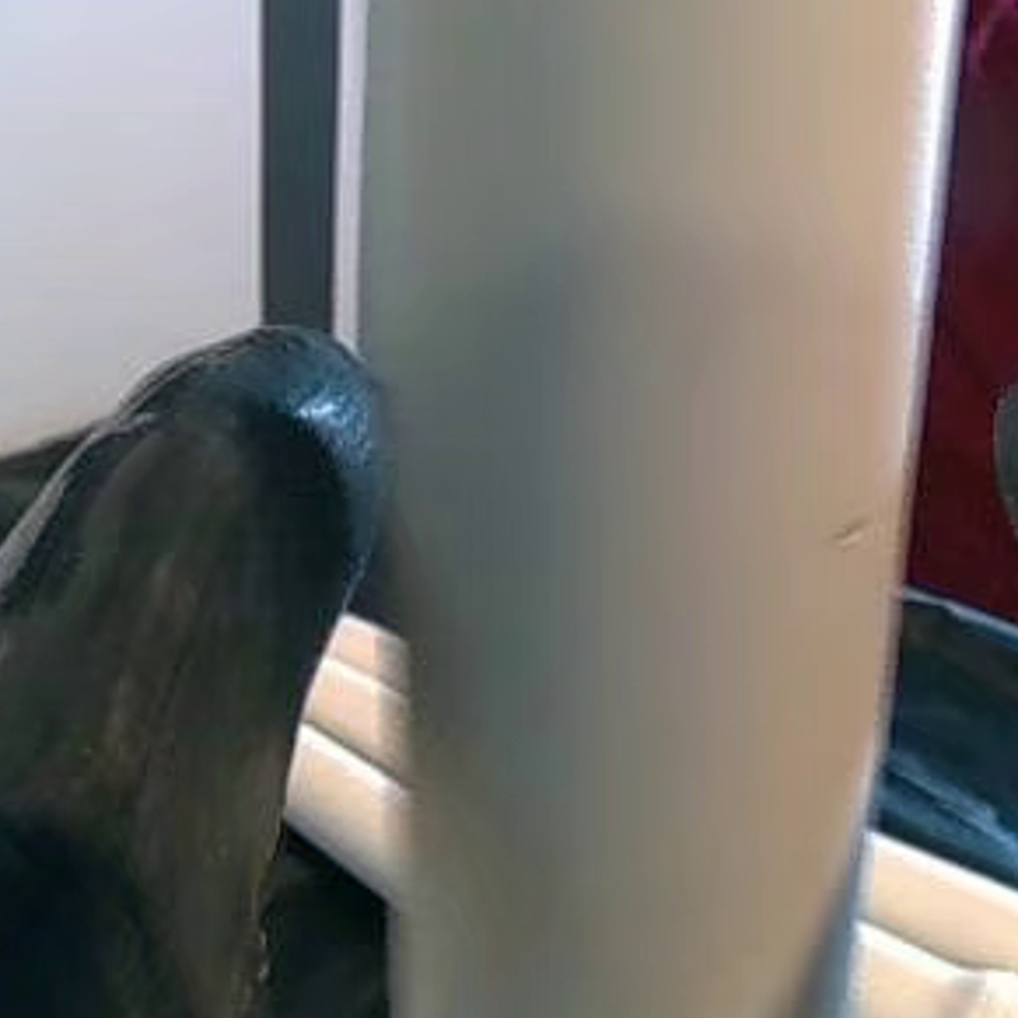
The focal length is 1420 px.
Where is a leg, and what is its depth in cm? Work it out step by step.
Pixel: (638, 369)
Endpoints: (361, 327), (914, 329)
Size in pixels = sqrt((914 - 361)^2 + (329 - 327)^2) = 553 px
True size ≈ 3.7 cm
Depth = focal length * true size / size in pixels = 1420 * 3.7 / 553 = 9.5 cm
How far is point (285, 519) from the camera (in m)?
0.078
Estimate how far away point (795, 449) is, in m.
0.089
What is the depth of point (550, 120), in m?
0.085
